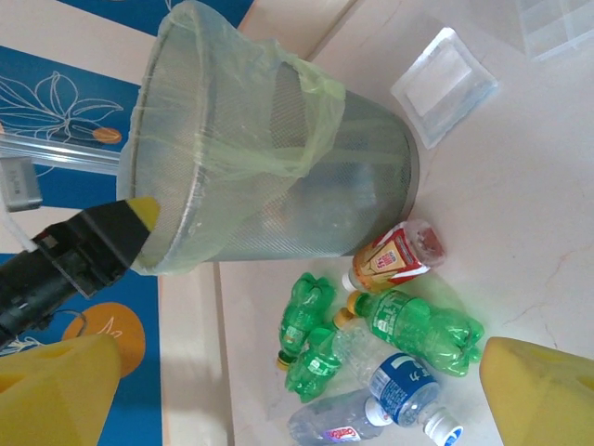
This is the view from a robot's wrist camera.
Seen in this image, does the red-labelled bottle near (394, 255) lie right or left of the gripper? right
Which direction on screen, down or up, brings the red-labelled bottle near (394, 255) to the blue-labelled bottle near (401, 390)? down
If a person nudged the blue-labelled bottle near (401, 390) into line with the gripper, toward which side of the image would they nudge it? left
